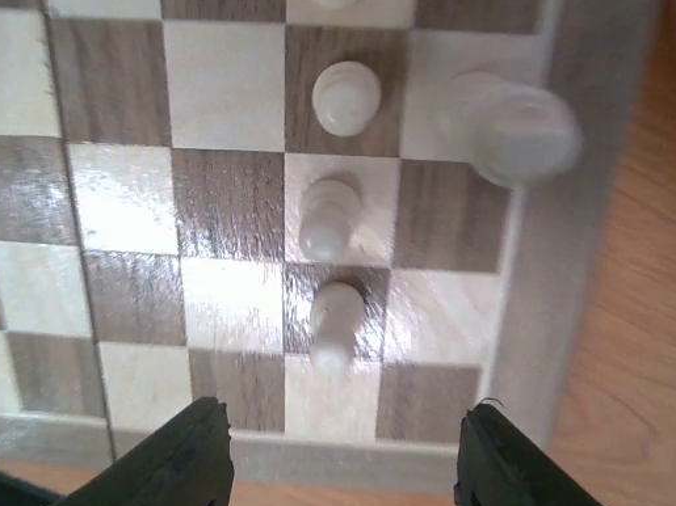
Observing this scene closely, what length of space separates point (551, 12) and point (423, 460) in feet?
0.446

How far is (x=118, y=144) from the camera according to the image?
0.440ft

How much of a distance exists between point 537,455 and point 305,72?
9.7cm

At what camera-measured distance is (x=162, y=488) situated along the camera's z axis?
65 millimetres

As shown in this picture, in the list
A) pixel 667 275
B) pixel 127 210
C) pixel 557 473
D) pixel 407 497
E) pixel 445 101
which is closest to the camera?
pixel 557 473

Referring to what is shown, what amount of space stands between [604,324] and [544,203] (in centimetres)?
6.5

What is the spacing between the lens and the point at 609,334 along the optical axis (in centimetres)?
17.4

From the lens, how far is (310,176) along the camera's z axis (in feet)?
0.442

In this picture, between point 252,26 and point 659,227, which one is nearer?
point 252,26

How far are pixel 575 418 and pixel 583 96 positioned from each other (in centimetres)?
12.2

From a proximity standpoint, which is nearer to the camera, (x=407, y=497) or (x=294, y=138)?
(x=294, y=138)

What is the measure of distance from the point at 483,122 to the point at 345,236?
4.4 cm

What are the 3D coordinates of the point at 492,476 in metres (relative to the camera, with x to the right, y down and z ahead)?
(0.023, 0.033, 0.075)

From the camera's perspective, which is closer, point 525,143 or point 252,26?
point 525,143

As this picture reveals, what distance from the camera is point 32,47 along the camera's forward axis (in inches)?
4.97

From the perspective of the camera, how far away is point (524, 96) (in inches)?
3.26

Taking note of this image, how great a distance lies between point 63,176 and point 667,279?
0.610 ft

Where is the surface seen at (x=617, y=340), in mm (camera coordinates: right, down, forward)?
(96, 30, 175)

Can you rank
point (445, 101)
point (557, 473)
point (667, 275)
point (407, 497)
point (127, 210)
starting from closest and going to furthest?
point (557, 473) < point (445, 101) < point (127, 210) < point (667, 275) < point (407, 497)

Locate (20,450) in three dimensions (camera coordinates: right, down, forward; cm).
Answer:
(-11.1, 6.9, 17.9)

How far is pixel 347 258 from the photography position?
0.143 meters

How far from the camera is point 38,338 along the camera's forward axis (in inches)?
6.29

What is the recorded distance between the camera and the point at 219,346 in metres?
0.156
